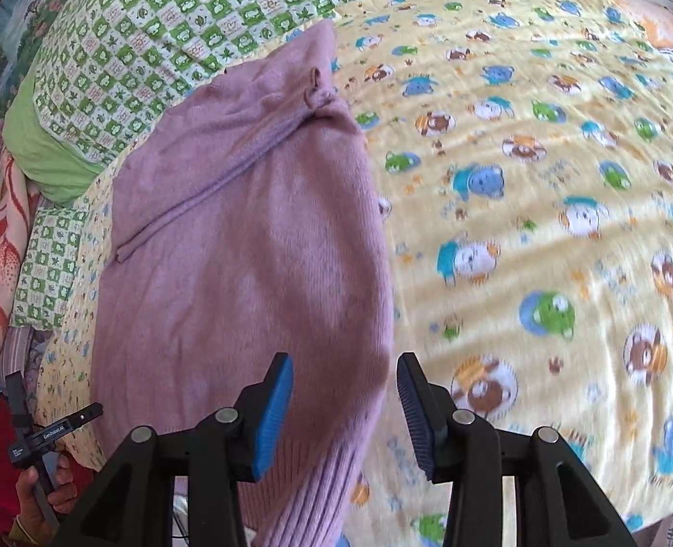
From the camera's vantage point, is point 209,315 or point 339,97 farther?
point 339,97

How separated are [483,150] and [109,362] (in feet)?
1.519

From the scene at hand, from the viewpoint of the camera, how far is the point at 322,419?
13.9 cm

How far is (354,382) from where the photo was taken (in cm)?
13.7

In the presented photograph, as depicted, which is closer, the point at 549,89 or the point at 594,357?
the point at 594,357

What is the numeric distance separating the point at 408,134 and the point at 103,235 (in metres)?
0.620

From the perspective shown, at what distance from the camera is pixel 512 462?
0.194ft

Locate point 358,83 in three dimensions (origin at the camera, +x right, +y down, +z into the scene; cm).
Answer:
(2.3, -20.7, 27.5)

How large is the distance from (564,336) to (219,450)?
0.144m

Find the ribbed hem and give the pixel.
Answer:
(308, 506)

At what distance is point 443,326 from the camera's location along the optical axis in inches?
5.51

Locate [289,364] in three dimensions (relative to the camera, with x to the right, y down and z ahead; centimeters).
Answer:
(-1.9, 3.6, 11.2)

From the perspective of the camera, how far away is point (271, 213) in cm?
23.0

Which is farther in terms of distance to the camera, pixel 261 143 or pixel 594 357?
pixel 261 143

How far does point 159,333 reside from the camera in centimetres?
26.4

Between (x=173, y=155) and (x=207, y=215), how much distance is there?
179 millimetres

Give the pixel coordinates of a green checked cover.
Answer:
(178,19)

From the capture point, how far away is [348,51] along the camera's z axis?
290mm

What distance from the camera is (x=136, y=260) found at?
0.357 metres
